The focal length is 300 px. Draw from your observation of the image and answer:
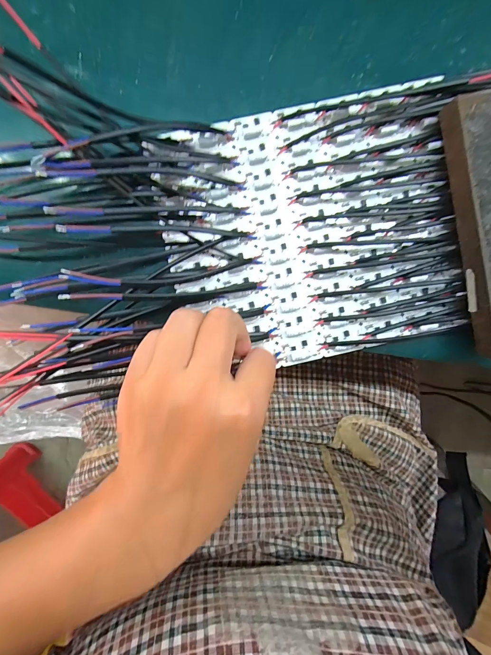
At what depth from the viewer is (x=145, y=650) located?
155mm

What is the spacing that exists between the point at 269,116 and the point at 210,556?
348 millimetres

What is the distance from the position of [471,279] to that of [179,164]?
9.49 inches

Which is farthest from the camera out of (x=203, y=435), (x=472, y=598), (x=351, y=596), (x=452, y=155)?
(x=472, y=598)

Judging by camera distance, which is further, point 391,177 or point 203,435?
point 391,177

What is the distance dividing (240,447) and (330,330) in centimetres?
13.1

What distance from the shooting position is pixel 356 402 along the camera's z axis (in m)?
0.358

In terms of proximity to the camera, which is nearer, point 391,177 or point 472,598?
point 391,177

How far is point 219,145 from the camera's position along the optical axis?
23.8 cm

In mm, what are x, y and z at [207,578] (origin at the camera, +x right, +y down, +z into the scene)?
(-25, 163, 198)

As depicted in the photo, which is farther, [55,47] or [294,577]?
[55,47]

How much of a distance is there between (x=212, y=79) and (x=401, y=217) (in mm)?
185

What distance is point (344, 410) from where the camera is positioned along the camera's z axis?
1.161 ft

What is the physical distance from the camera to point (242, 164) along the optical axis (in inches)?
9.41

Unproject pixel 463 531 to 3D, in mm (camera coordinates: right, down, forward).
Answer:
(314, 293, 437)

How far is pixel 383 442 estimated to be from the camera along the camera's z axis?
34.3 cm

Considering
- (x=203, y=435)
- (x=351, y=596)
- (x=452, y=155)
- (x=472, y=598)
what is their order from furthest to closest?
(x=472, y=598) → (x=452, y=155) → (x=351, y=596) → (x=203, y=435)

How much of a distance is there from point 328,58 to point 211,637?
1.275ft

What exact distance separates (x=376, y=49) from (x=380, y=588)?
39.5 centimetres

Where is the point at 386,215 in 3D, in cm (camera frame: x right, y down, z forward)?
(11.3, -9.0, 24.3)

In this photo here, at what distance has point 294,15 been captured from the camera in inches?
9.29

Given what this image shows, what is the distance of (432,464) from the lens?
0.361 metres

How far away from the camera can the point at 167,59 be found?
9.29 inches
